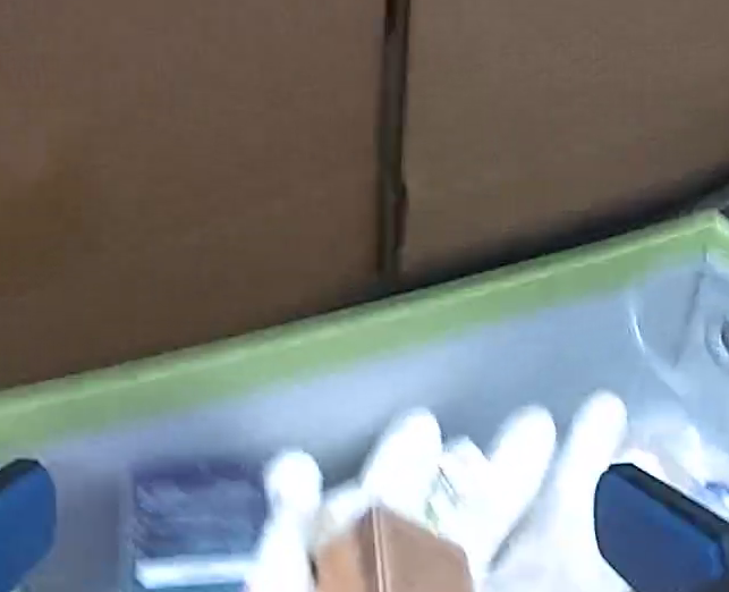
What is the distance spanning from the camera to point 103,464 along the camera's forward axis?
0.779ft

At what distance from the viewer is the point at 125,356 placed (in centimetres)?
30.8

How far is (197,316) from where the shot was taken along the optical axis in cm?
32.4

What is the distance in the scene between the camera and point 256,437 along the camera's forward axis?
0.259 m

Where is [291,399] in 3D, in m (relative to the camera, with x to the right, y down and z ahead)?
(-0.022, 0.032, 0.259)

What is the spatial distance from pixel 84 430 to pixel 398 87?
0.191 meters

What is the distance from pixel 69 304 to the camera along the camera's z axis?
283 mm

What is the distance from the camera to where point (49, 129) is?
24.9cm

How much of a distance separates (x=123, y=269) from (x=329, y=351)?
3.43 inches

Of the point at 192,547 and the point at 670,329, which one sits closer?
the point at 192,547

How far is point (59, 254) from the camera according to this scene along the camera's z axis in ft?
0.890

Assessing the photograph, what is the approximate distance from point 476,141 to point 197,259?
0.146 m

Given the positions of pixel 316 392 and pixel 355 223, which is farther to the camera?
pixel 355 223

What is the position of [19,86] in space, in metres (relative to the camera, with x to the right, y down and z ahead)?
(-0.104, -0.063, 0.236)

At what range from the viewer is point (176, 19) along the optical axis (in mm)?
262

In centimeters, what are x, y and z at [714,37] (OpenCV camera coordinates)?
(22.4, -16.1, 48.6)

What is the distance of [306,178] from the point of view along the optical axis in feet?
1.087

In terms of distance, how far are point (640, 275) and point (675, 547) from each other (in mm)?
219

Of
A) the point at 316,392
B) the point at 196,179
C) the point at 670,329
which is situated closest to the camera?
the point at 316,392

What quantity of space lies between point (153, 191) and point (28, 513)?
0.185 metres

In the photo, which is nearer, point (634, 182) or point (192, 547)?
point (192, 547)

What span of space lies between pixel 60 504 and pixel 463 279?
0.797 feet

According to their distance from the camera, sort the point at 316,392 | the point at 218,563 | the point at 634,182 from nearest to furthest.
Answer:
the point at 218,563, the point at 316,392, the point at 634,182
